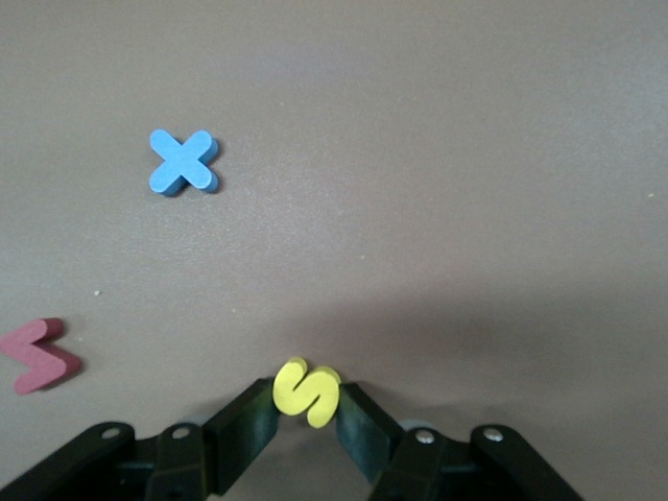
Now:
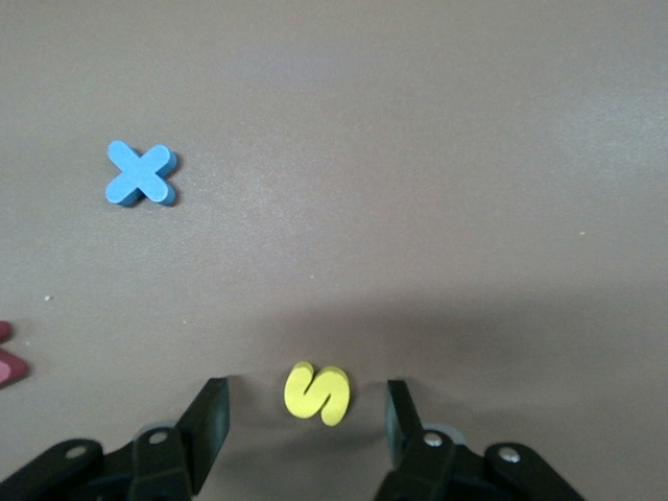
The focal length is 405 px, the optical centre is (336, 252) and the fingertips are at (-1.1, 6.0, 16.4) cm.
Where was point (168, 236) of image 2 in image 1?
[213, 224]
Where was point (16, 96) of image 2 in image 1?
[57, 94]
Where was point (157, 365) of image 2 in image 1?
[208, 356]
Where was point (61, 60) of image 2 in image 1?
[98, 55]
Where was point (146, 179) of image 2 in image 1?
[189, 166]
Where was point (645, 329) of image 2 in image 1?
out of view
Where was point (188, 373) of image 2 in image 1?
[241, 362]
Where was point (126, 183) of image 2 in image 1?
[170, 171]
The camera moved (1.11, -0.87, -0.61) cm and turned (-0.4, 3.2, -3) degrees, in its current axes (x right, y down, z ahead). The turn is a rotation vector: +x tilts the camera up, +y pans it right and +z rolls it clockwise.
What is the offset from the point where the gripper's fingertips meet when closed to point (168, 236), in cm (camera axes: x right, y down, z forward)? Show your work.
In image 1: (213, 224)
Lens distortion: small
Without the rotation = (213, 224) rotated by (0.4, -3.2, 3) degrees = (190, 213)
Disparity in y = 213 - 236 = -23 px
Pixels from centre = 213 - 252 = -39 px
Depth = (focal length · move down - pixels from centre · move ahead) / disparity = (405 · (-0.87) - (-39) · (-0.61)) / (-23) = (-352.35 - 23.79) / (-23) = -376.14 / (-23) = 16.4 cm
Right of the camera = (x - centre x) · depth / focal length = (168 - 336) · 16.4 / 405 = -6.8 cm
Down from the camera = (y - centre y) · depth / focal length = (236 - 252) · 16.4 / 405 = -0.6 cm
Offset = (right, down, depth) - fingertips = (-6.8, -0.6, 16.4) - (-1.1, 6.0, 16.4) = (-5.7, -6.6, 0.0) cm
If I closed now, would that point be between the fingertips? no
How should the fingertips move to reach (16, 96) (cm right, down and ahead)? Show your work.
In image 1: (57, 94)
Lens distortion: small
Without the rotation = (57, 94) rotated by (0.4, -3.2, 3) degrees = (31, 69)
Disparity in y = 69 - 96 = -27 px
Pixels from centre = 69 - 252 = -183 px
Depth = (focal length · move down - pixels from centre · move ahead) / disparity = (405 · (-0.87) - (-183) · (-0.61)) / (-27) = (-352.35 - 111.63) / (-27) = -463.98 / (-27) = 17.2 cm
Right of the camera ≈ -13.8 cm
Down from the camera ≈ -6.7 cm
Offset = (right, down, depth) - fingertips = (-13.8, -6.7, 17.2) - (-1.1, 6.0, 16.4) = (-12.7, -12.7, 0.8) cm
If I closed now, would that point be between the fingertips? no
